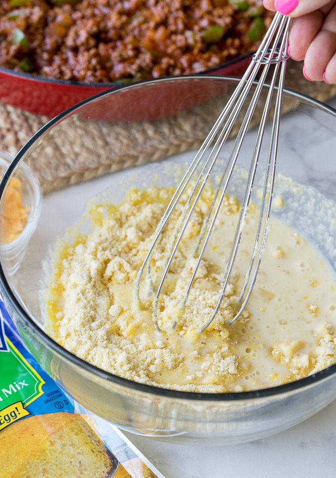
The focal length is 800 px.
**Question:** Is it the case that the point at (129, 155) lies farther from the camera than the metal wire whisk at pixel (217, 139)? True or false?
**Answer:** True.

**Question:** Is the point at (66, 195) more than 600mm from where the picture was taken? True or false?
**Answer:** False.

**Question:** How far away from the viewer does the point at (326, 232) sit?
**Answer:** 0.437m.

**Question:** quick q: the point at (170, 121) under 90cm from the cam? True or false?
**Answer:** True.

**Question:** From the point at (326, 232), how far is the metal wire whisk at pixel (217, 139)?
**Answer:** 0.091m.

